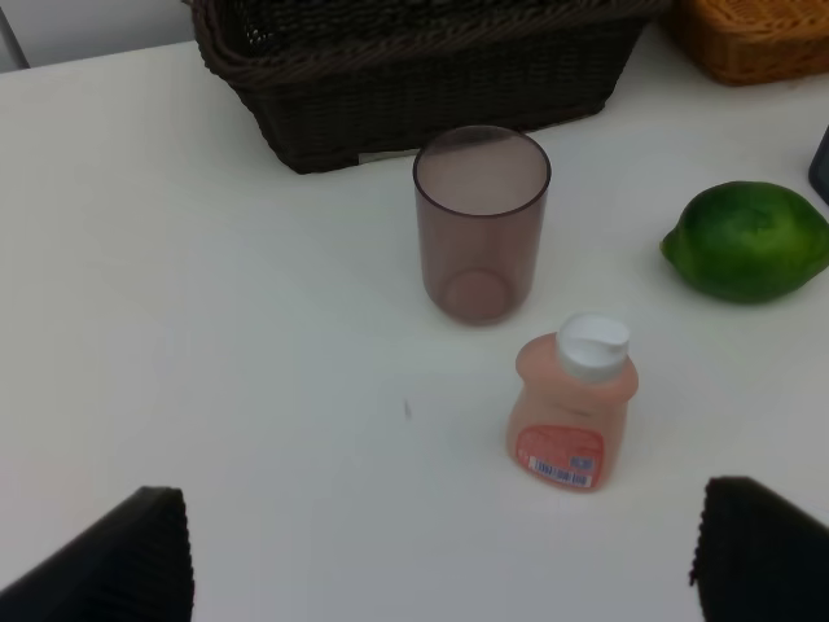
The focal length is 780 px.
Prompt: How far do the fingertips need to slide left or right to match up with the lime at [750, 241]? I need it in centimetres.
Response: The arm's lateral step to align the jaws with the lime at [750, 241] is 17.4 centimetres right.

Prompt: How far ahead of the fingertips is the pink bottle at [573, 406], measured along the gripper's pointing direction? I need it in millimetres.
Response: The along-axis distance from the fingertips to the pink bottle at [573, 406] works out to 187 millimetres.

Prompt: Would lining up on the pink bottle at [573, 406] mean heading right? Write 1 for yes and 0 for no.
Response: 1

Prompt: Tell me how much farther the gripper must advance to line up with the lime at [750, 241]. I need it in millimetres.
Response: For the fingertips to be even with the lime at [750, 241], the arm must advance 301 millimetres.

